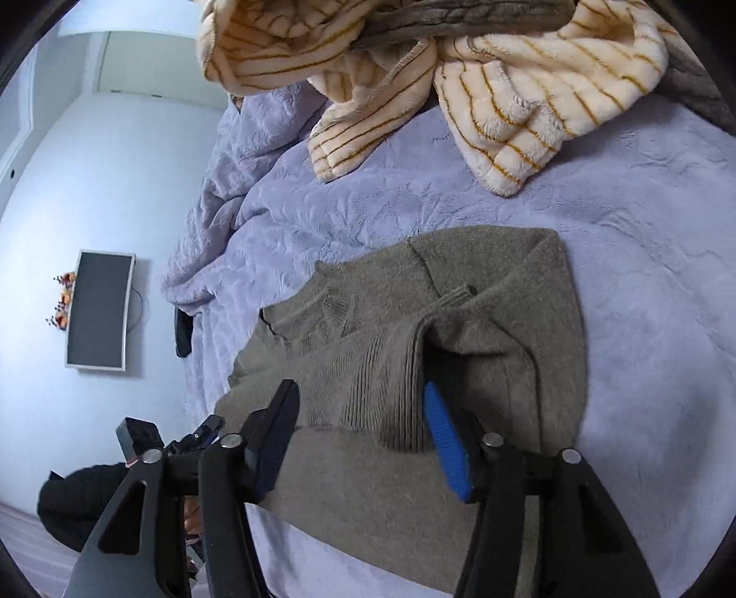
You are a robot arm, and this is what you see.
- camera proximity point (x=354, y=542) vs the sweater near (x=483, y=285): The sweater near (x=483, y=285)
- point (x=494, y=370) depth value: 12.8 cm
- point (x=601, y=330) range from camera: 9.3 cm
